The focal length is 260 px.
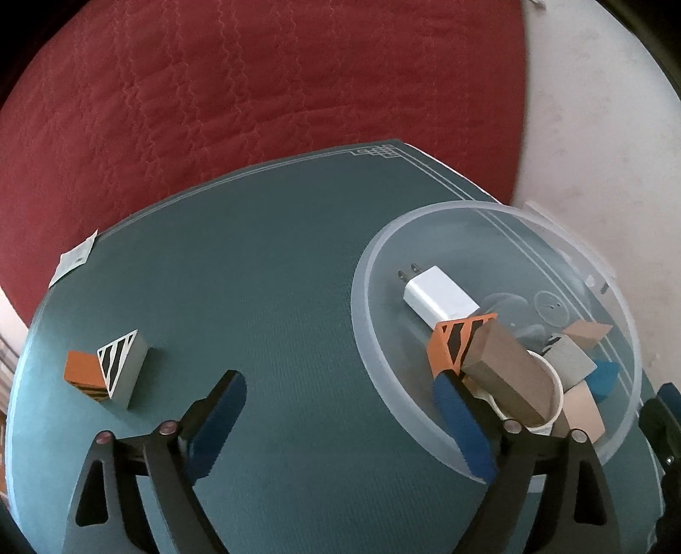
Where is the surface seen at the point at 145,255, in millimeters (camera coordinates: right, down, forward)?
(-250, -55, 260)

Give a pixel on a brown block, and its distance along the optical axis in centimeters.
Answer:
(502, 370), 9.6 centimeters

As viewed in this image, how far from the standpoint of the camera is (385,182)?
0.309 meters

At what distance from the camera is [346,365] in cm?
15.4

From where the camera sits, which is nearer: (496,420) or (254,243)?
(496,420)

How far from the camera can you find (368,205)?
0.272m

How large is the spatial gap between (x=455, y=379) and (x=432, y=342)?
1.55 inches

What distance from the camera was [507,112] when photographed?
48.5 centimetres

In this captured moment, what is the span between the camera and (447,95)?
0.431 meters

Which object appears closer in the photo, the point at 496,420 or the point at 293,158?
the point at 496,420

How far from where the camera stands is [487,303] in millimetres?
169

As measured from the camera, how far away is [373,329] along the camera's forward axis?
0.413 ft

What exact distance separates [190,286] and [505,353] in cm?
24.5

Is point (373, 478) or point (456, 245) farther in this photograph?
point (456, 245)

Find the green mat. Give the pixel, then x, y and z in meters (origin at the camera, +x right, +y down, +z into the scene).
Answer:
(256, 255), at (-0.081, -0.040, 0.231)

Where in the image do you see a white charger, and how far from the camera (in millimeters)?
(438, 298), 150 millimeters

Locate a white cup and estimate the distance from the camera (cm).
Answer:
[557, 391], 9.8 cm

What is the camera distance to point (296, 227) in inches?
10.01

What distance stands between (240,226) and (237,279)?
88 mm

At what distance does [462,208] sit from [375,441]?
0.189 m

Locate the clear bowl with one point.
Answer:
(361, 272)

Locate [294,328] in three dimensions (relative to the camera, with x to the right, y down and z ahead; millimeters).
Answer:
(-33, 20, 175)
